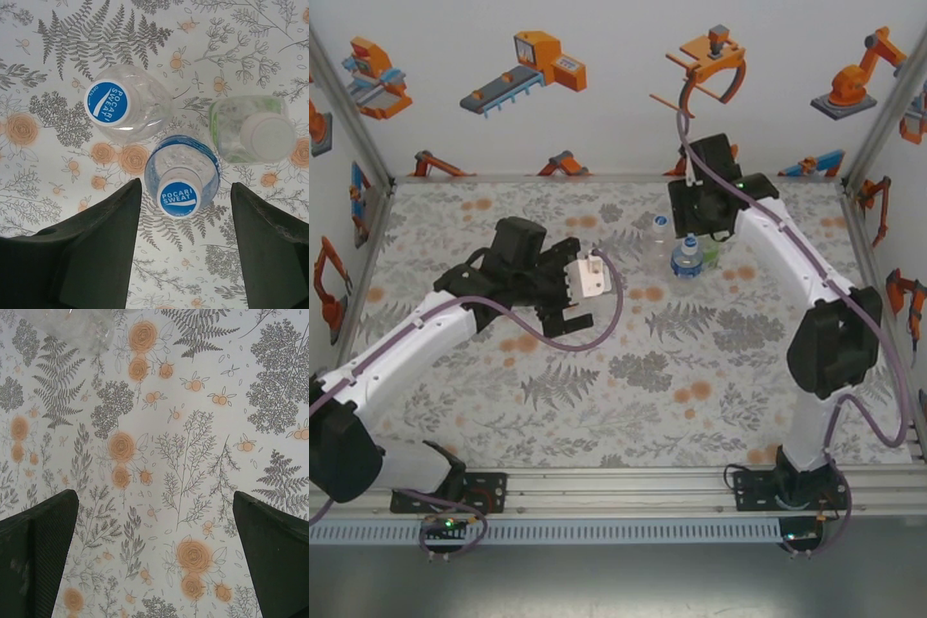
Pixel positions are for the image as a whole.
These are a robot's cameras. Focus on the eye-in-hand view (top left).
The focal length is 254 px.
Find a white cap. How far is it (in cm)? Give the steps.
Pixel: (266, 137)
Edge pixels: (239, 137), (296, 137)
Apparent size = 296 - 239 = 57 px
Real size ≈ 3.5 cm
Depth = focal length × real size / apparent size = 254 × 3.5 / 57 = 15.6 cm
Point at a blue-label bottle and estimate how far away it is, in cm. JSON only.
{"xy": [204, 161], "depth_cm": 19.4}
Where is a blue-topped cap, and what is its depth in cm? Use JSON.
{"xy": [106, 102], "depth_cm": 15.3}
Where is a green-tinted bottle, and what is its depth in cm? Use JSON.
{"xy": [233, 129], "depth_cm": 19.5}
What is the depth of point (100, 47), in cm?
30.0
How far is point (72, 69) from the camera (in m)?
0.305
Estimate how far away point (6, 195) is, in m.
0.334
